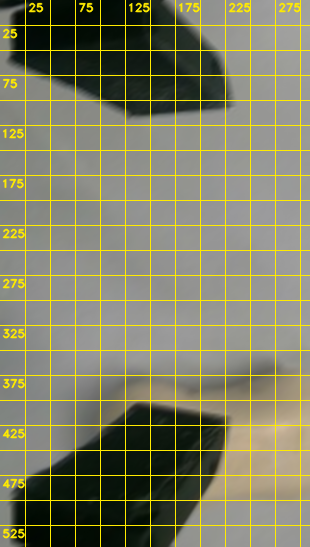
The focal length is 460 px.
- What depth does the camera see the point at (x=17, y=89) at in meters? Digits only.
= 0.17
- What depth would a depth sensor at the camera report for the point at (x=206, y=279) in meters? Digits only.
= 0.19
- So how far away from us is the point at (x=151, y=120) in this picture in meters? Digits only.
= 0.18
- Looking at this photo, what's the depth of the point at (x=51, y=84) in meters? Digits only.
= 0.17
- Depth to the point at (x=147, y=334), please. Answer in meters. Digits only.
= 0.19
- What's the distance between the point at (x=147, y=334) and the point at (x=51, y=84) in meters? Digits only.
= 0.10
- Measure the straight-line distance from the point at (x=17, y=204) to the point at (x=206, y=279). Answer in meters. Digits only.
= 0.08
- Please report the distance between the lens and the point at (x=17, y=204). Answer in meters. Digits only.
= 0.17
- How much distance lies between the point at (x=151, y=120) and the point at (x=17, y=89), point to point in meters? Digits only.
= 0.05
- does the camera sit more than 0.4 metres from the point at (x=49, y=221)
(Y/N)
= N
